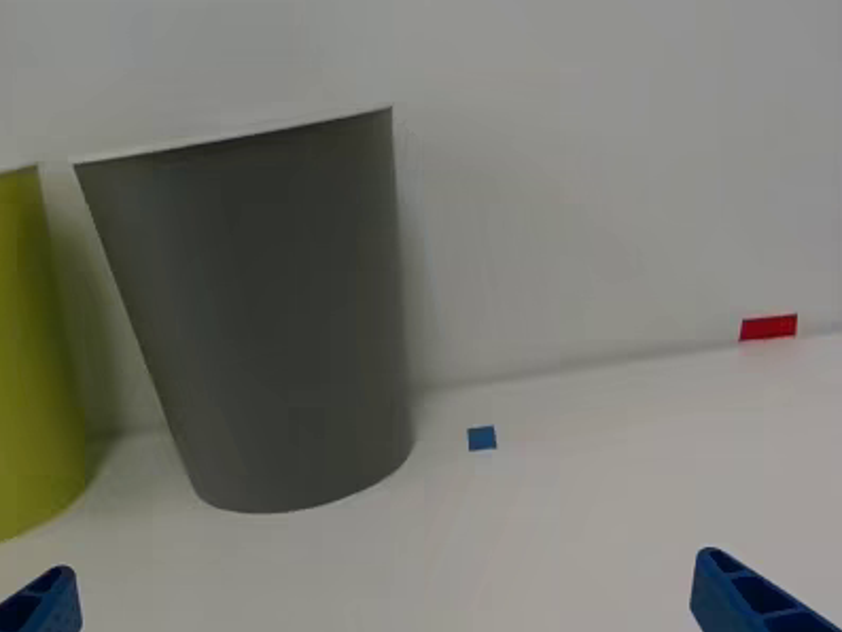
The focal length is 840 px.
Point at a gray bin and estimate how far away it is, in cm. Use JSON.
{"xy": [268, 308], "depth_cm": 46.8}
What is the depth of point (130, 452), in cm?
65.2
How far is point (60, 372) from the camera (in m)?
0.571
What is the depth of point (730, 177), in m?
0.626
